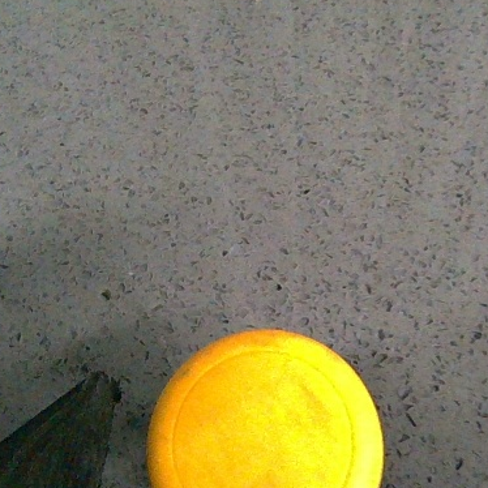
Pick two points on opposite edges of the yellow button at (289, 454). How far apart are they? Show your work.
Physical size ≈ 3.6 cm
Opposite edges: (148, 454), (382, 454)
Apparent size = 382 - 148 = 234 px
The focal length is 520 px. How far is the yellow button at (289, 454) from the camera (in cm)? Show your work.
Distance = focal length · physical size / apparent size = 520 · 3.6 / 234 = 8.0 cm
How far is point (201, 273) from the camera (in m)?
0.174
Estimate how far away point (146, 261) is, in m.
0.178
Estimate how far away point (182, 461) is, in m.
0.078
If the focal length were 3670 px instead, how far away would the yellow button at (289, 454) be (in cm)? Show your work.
Distance = focal length · physical size / apparent size = 3670 · 3.6 / 234 = 56.5 cm
